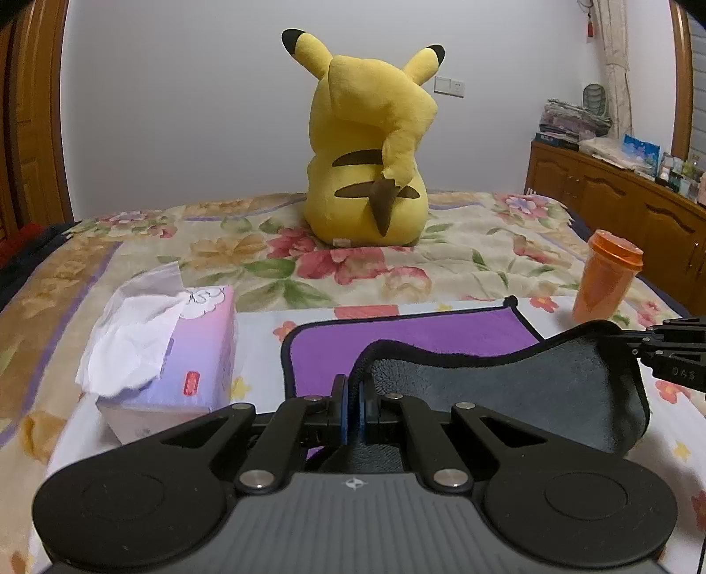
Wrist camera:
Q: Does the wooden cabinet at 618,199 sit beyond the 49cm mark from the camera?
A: Yes.
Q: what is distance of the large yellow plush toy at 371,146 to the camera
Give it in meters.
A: It's about 0.517m away.
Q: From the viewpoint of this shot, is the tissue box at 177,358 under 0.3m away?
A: Yes.
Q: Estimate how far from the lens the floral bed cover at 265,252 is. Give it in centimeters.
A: The camera is 56.6cm from the floral bed cover at 265,252.
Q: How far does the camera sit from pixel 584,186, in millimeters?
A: 1272mm from the camera.
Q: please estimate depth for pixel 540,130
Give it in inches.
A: Depth: 59.9in.
